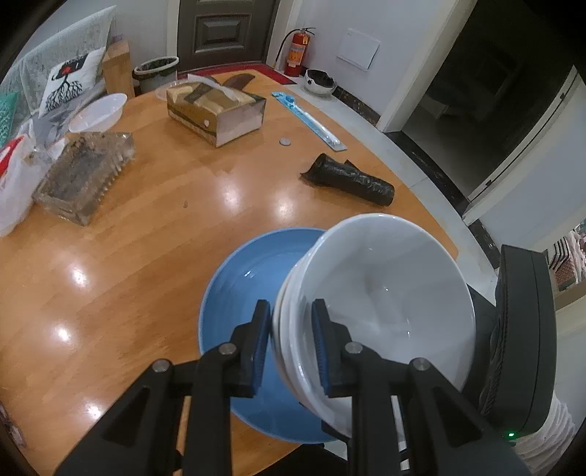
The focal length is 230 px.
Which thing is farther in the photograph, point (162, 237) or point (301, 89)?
point (301, 89)

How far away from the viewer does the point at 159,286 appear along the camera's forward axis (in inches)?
7.96

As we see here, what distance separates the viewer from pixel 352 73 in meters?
1.255

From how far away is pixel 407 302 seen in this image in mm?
159

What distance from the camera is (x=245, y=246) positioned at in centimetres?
20.0

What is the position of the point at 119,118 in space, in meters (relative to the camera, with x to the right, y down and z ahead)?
(-0.357, -0.269, 0.300)

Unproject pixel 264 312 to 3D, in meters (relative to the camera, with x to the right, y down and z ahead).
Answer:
(-0.014, 0.031, 0.106)

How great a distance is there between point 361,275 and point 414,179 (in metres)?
1.322

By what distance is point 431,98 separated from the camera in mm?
1909

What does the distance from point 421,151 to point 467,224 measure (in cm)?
66.4

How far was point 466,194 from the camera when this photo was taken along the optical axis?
1.336m

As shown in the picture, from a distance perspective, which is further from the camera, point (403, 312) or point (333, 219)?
point (333, 219)

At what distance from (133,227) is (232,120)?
0.200 meters

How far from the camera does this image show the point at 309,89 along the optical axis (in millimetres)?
1367

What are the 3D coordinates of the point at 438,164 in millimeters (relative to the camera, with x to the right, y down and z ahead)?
(1154, -657, 1400)

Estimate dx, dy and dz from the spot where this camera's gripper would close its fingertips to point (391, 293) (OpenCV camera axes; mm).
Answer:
(79, 1, 33)

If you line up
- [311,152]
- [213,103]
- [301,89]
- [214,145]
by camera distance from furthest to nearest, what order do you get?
1. [301,89]
2. [311,152]
3. [214,145]
4. [213,103]

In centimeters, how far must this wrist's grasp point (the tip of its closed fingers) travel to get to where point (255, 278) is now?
9.4

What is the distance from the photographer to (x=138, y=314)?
18.3 centimetres

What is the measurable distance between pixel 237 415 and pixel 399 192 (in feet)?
1.286

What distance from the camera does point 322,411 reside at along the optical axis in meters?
0.075

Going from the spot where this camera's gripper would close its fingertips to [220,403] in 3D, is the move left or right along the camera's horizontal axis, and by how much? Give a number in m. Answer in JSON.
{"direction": "left", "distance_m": 0.022}

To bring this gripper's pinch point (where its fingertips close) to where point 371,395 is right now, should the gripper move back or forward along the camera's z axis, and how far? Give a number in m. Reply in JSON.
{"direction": "back", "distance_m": 0.074}

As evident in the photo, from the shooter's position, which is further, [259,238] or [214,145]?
[214,145]

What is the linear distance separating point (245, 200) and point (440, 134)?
2.495 meters

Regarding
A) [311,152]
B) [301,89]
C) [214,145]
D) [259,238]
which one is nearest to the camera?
[259,238]

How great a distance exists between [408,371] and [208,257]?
0.214 m
